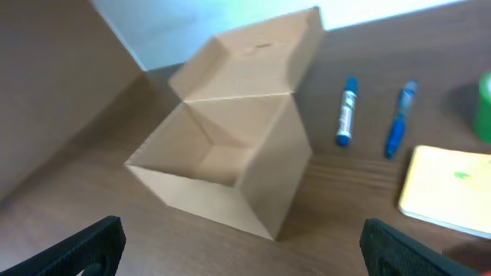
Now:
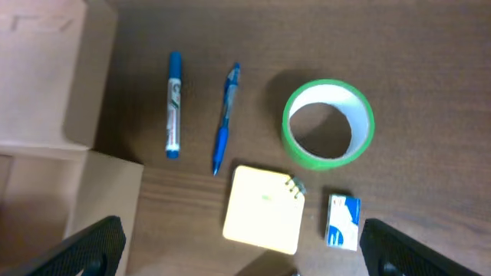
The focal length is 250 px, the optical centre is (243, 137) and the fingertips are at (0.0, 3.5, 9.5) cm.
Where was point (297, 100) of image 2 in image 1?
out of view
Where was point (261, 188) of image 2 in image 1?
[451, 167]
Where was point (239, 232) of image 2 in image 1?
[423, 206]
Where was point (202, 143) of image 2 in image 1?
[373, 138]
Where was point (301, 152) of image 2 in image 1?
out of view
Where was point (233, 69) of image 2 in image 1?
[409, 82]
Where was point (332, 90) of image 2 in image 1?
out of view
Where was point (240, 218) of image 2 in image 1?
[423, 192]
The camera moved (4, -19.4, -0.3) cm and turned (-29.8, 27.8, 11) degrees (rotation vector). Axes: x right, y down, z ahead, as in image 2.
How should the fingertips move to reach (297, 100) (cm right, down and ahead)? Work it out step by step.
In image 1: out of view, so can't triangulate
Depth ≈ 26.3 cm
Right of the camera = (x - centre x) * depth / focal length = (297 - 243) * 26.3 / 250 = 5.7 cm
Down from the camera = (y - centre y) * depth / focal length = (100 - 137) * 26.3 / 250 = -3.9 cm
Offset = (right, down, depth) - fingertips = (5.7, -3.9, 26.3) - (0.0, 3.5, 9.5) = (5.7, -7.4, 16.8) cm
Would the fingertips close on that exact spot? no
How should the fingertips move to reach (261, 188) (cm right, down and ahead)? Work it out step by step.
In image 1: (451, 167)
Lens distortion: small
Without the rotation = (451, 167) rotated by (29.8, -27.8, -11) degrees = (295, 12)
Shift in y = 12 - 188 = -176 px
Pixels from centre = 12 - 137 = -125 px
Depth = (focal length * move down - pixels from centre * move ahead) / shift = (250 * (-19.4) - (-125) * (-0.3)) / (-176) = (-4850 - 37.5) / (-176) = -4887.5 / (-176) = 27.8 cm
Right of the camera = (x - centre x) * depth / focal length = (261 - 243) * 27.8 / 250 = 2.0 cm
Down from the camera = (y - centre y) * depth / focal length = (188 - 137) * 27.8 / 250 = 5.7 cm
Offset = (right, down, depth) - fingertips = (2.0, 5.7, 27.8) - (0.0, 3.5, 9.5) = (2.0, 2.2, 18.3) cm
Would the fingertips close on that exact spot? no
